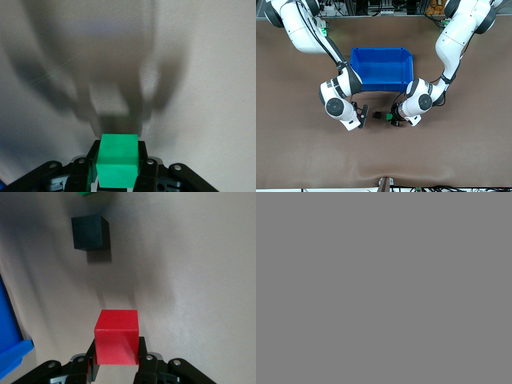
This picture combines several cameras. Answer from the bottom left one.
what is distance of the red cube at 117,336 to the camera The camera is 0.121 metres from the red cube at 117,336.
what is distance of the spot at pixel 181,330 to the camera The camera is 0.209 metres from the spot at pixel 181,330.
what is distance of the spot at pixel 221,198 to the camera The camera is 0.179 metres from the spot at pixel 221,198.
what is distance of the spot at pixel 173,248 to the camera The camera is 0.196 metres from the spot at pixel 173,248.
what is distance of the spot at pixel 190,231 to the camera The camera is 0.190 metres from the spot at pixel 190,231.
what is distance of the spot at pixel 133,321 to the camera The camera is 0.131 metres from the spot at pixel 133,321.
